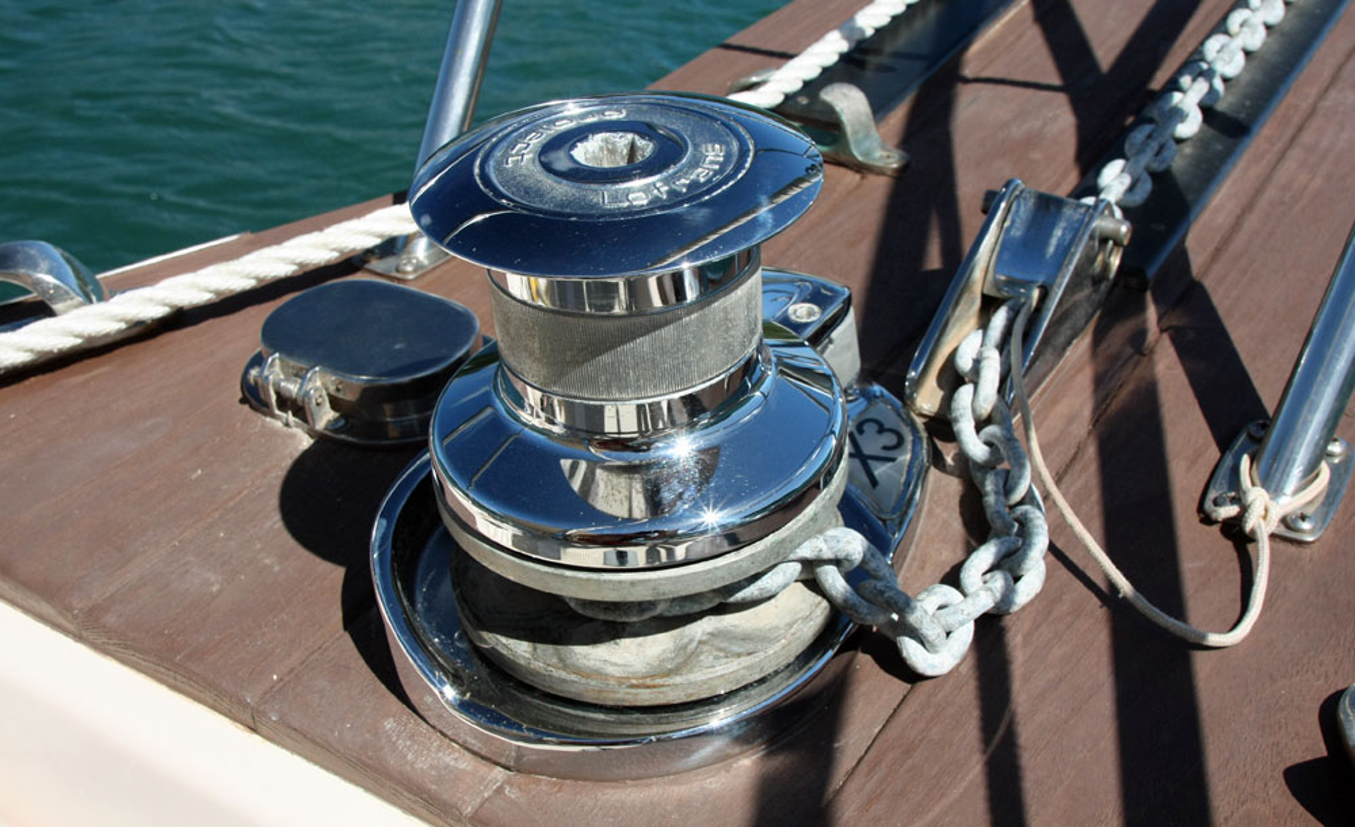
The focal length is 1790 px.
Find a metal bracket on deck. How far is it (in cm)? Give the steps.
Pixel: (1022, 269)
Endpoints: (908, 399), (1103, 201)
Size in the image = √((1103 - 908)² + (399 - 201)²) = 278 px
Physical size ≈ 14.3 cm
Distance from the camera = focal length × physical size / size in the image = 1790 × 14.3 / 278 = 92.1 cm
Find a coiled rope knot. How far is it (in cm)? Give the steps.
Pixel: (1267, 506)
Endpoints: (1218, 514), (1329, 479)
Size in the image = √((1329 - 1218)² + (514 - 479)²) = 116 px
Physical size ≈ 5.5 cm
Distance from the camera = focal length × physical size / size in the image = 1790 × 5.5 / 116 = 84.9 cm
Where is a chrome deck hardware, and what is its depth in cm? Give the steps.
Pixel: (633, 441)
Endpoints: (595, 777), (671, 99)
Size in the image = √((671 - 595)² + (777 - 99)²) = 682 px
Physical size ≈ 27.5 cm
Distance from the camera = focal length × physical size / size in the image = 1790 × 27.5 / 682 = 72.2 cm
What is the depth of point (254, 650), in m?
0.834
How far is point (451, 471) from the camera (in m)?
0.730
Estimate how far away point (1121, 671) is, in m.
0.799
